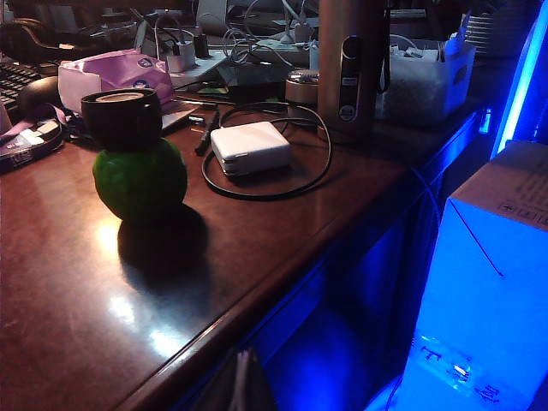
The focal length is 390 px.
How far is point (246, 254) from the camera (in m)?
0.319
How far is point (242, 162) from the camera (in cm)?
43.1
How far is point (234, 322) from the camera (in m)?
0.262
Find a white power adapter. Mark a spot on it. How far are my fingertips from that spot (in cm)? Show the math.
Where the fingertips would meet: pixel (242, 355), depth ≈ 9.6 cm
White power adapter: pixel (252, 147), depth ≈ 43.7 cm
Forward = object depth - fingertip depth = 43.7 - 9.6 = 34.1 cm
Right of the fingertips ≈ -2.1 cm
Down from the fingertips ≈ -10.1 cm
Total distance = sqrt(forward^2 + right^2 + down^2) = sqrt(34.1^2 + (-2.1)^2 + (-10.1)^2) = 35.6 cm
